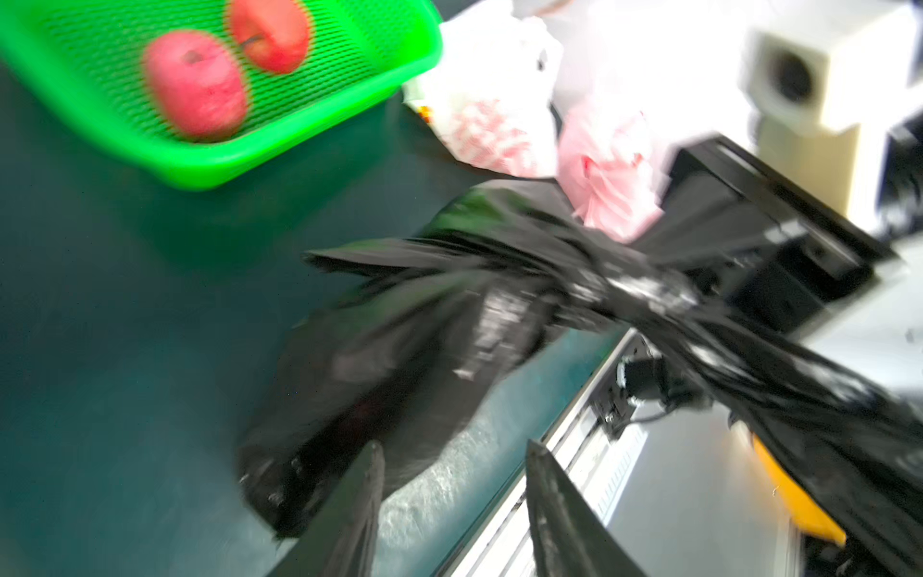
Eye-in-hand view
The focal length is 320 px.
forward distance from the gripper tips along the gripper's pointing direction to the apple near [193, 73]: 23.6cm.
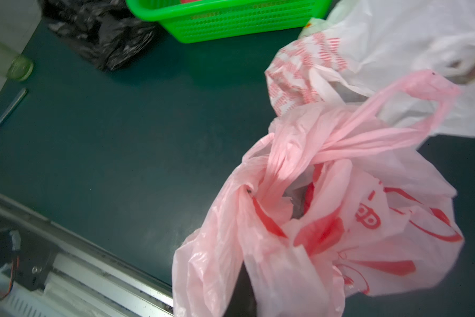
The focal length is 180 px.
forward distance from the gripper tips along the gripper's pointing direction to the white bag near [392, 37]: 21.3cm.
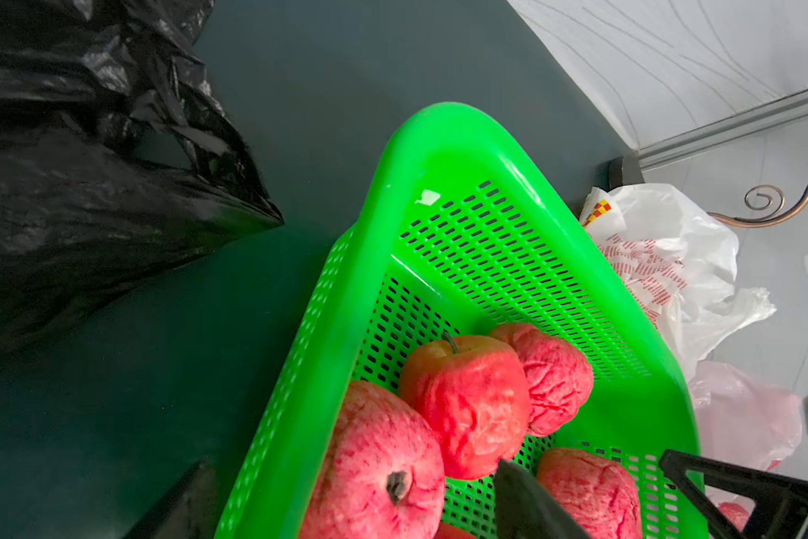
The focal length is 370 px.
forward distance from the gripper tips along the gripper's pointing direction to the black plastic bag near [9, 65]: 5.4cm.
